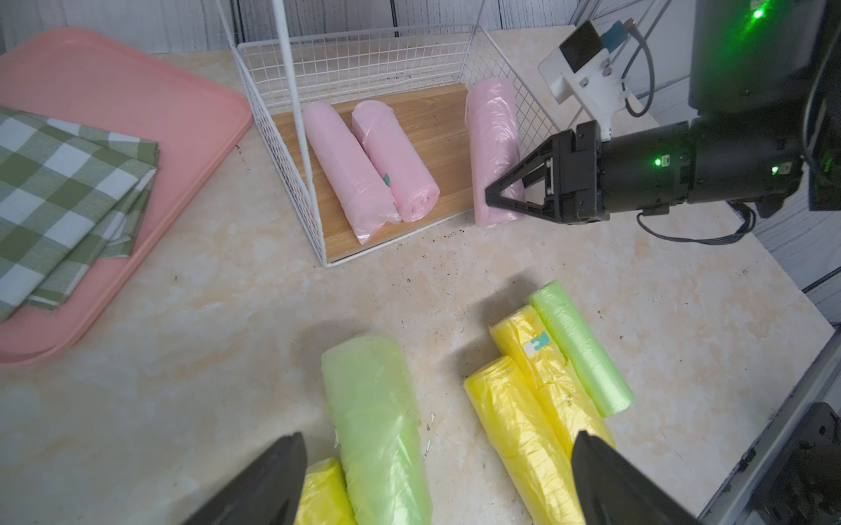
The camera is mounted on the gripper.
- A person stands across from the camera looking straight at it. To that person, is the green roll at (602, 381) on the right or left side of the pale pink roll at (401, 168)? Format: JSON
- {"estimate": "left"}
- In the camera view, does sliding the green roll at (602, 381) toward the pale pink roll at (401, 168) mean moving it right or left? Format: JSON
- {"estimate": "left"}
